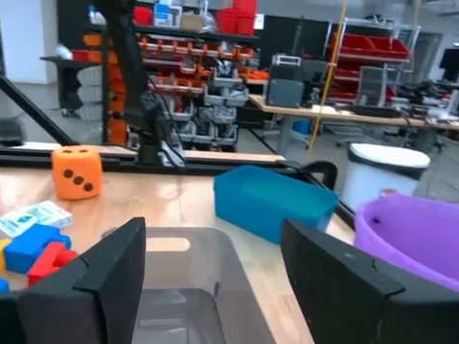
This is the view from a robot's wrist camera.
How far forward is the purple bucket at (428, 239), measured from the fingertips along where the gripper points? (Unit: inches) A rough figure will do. 8
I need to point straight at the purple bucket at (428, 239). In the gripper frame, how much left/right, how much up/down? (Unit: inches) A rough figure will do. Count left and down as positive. [-10, 5]
